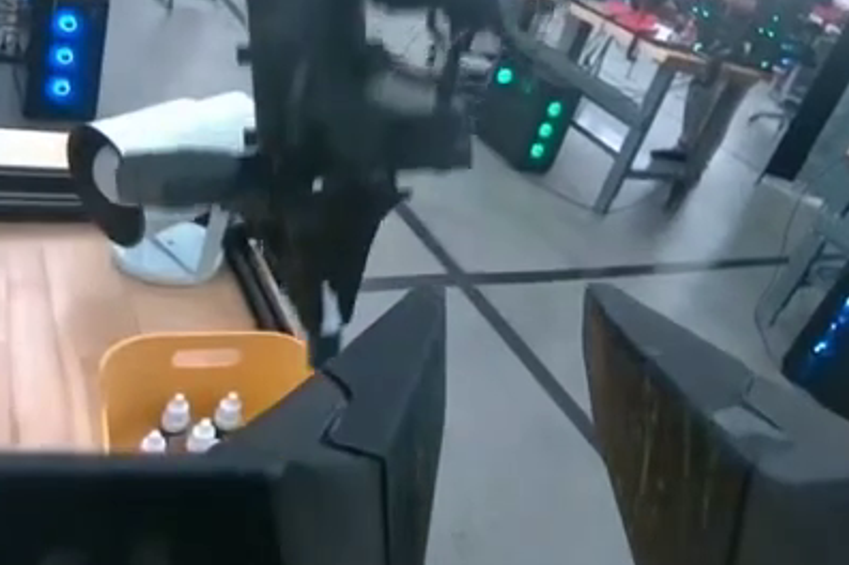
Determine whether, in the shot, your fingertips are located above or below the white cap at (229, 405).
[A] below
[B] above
[B] above
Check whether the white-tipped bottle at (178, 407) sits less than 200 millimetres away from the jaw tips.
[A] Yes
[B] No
[B] No
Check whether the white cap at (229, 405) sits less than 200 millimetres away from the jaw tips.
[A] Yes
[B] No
[B] No
